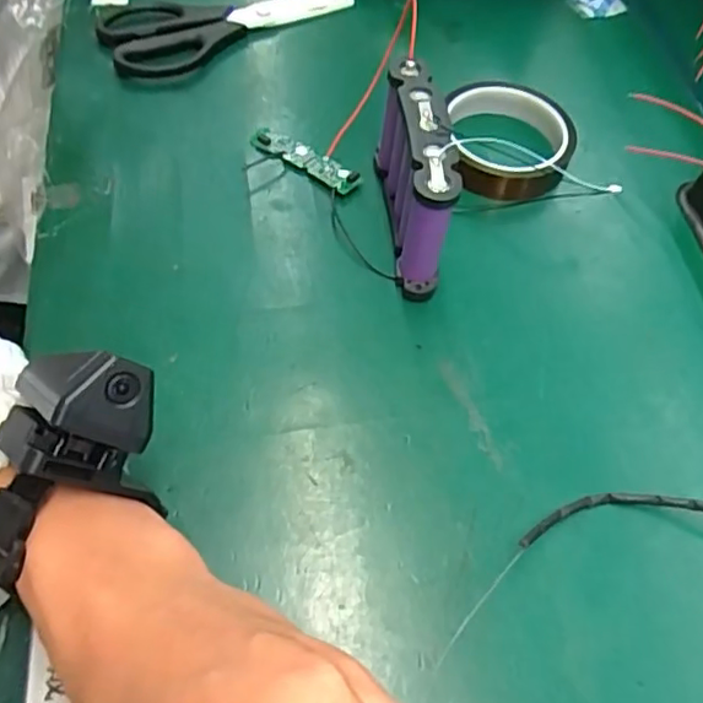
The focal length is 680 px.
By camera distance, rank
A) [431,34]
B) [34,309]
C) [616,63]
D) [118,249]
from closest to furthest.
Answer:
[34,309] → [118,249] → [616,63] → [431,34]

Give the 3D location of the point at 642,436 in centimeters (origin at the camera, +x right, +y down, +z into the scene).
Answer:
(15.3, 4.4, 35.4)

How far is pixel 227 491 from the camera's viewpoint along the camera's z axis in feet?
1.065

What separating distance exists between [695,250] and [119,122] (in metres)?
0.391

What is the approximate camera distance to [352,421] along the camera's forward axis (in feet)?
1.157

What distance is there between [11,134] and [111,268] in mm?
297

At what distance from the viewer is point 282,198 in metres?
0.430

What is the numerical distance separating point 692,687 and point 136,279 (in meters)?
0.338

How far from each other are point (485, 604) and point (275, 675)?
149mm

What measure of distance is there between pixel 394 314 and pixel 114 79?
0.913ft

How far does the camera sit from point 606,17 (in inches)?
21.89

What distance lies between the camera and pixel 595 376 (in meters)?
0.376

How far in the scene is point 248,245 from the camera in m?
0.412

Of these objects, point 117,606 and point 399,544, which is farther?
point 399,544

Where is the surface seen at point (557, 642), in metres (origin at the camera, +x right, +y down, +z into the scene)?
(0.090, 0.127, 0.297)

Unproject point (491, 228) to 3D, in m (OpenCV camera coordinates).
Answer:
(0.091, -0.080, 0.440)

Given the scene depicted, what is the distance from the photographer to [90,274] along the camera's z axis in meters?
0.383

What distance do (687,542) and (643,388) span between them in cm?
8.7

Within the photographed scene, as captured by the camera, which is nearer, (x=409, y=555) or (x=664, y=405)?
(x=409, y=555)

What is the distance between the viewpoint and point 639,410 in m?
0.366

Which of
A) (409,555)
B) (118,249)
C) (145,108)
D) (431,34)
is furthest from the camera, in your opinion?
(431,34)

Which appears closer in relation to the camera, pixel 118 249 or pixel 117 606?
pixel 117 606

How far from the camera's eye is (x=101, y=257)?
15.57 inches
